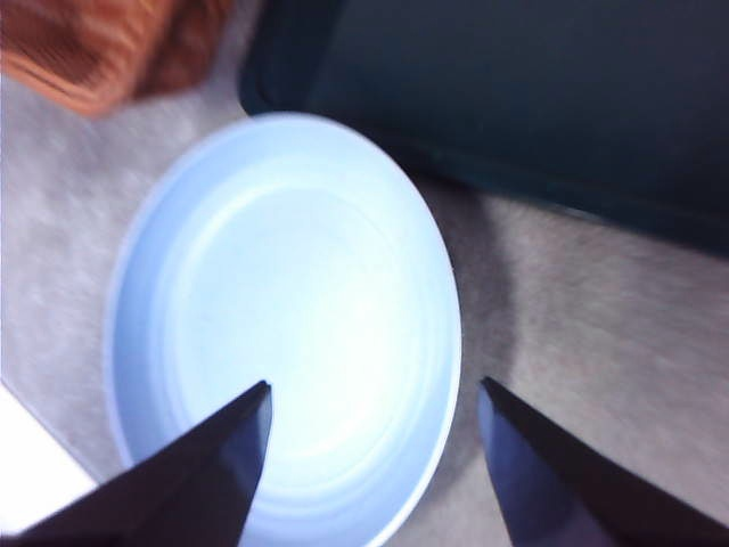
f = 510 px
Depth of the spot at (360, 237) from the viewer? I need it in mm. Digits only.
230
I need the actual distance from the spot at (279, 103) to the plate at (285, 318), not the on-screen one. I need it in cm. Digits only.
10.9
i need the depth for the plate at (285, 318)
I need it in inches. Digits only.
9.6
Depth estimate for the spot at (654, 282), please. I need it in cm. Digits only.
17.4
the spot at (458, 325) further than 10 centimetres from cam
yes
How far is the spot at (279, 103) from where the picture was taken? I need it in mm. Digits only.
260
